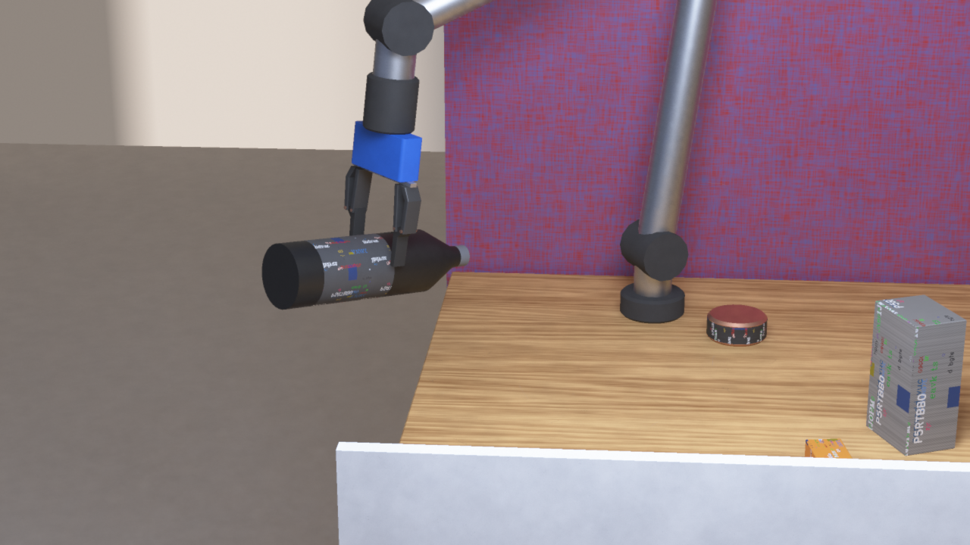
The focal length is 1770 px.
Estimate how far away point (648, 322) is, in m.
2.575
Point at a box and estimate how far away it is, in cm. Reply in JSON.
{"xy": [915, 374], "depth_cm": 211.8}
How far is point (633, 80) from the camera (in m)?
2.687
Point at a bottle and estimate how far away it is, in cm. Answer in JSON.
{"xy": [354, 269], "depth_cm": 235.1}
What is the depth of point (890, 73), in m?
2.650
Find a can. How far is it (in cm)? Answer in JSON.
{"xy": [736, 325], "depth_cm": 247.9}
